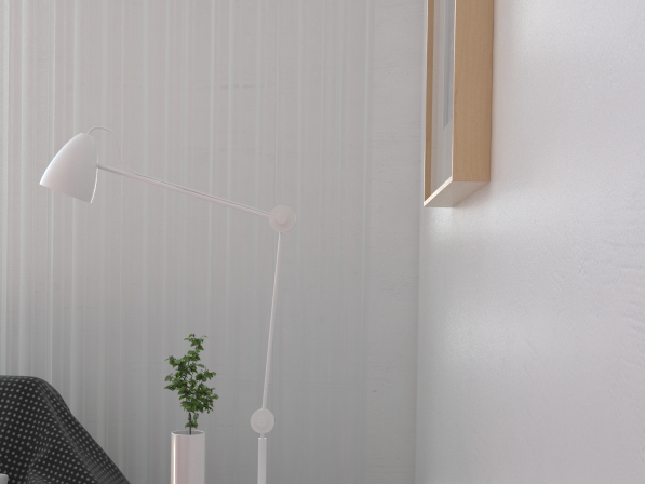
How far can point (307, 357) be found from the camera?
7.53 ft

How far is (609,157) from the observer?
0.71 metres

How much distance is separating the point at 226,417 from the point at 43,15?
41.6 inches

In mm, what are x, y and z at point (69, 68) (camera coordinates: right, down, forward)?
(-604, -413, 2326)

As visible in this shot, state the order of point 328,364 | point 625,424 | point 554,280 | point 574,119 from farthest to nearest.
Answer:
point 328,364 > point 554,280 > point 574,119 > point 625,424

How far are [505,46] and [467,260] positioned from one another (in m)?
0.40

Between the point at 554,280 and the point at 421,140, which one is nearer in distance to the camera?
the point at 554,280

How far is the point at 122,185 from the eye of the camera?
2338mm

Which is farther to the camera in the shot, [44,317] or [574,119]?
[44,317]

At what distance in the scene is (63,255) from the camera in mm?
2308

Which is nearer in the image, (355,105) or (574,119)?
(574,119)

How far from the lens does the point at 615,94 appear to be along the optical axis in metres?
0.70

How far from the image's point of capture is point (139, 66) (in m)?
2.33

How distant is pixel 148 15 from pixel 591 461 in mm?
1887

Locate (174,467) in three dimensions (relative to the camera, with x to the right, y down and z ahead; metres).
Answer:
(-0.22, 0.33, 1.38)

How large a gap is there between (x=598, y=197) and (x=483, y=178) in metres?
0.54

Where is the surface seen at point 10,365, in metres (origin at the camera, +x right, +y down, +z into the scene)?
(-0.75, 0.30, 2.30)

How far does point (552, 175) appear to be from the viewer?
2.94 feet

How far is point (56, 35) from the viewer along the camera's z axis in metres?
2.36

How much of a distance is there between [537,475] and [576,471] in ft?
0.51

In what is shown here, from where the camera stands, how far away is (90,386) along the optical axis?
229cm

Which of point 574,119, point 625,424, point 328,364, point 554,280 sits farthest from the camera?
point 328,364

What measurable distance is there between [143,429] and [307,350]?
444 millimetres
